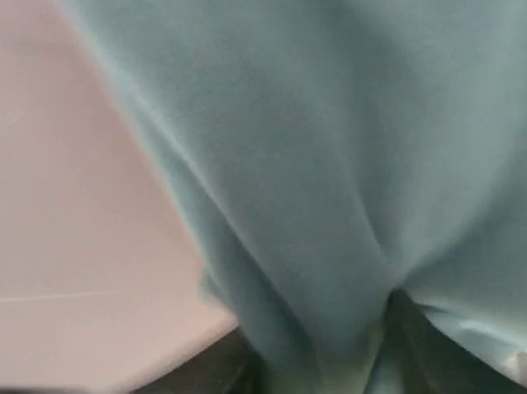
- required lateral move for the blue shirt near <443, 101>: right
